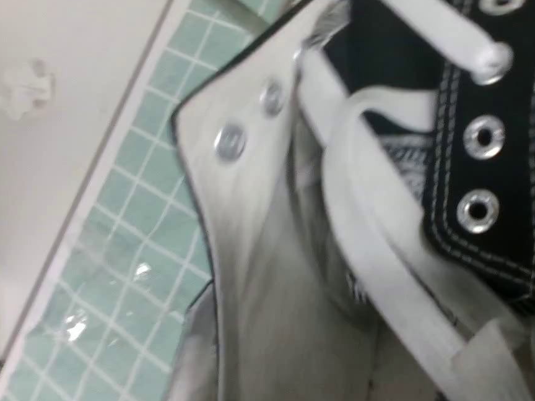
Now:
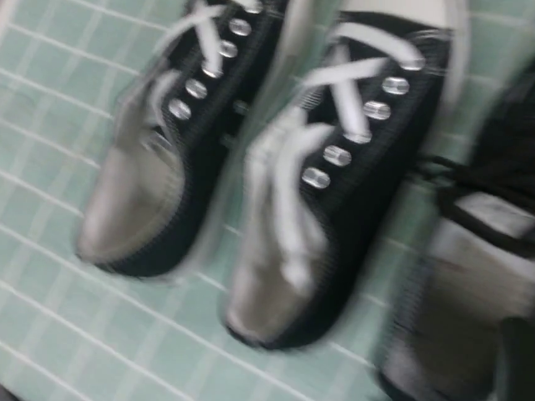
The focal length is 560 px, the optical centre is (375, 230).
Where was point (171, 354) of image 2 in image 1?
out of view
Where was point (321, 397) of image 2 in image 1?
out of view
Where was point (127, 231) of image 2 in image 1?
out of view
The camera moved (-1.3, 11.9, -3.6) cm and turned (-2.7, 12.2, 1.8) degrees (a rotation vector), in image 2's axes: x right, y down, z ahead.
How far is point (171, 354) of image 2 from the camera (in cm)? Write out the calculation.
In image 1: out of view, so can't triangulate
Estimated depth ≈ 41.7 cm
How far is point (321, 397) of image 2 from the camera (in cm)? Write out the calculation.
In image 1: out of view, so can't triangulate
Estimated depth ≈ 38.4 cm
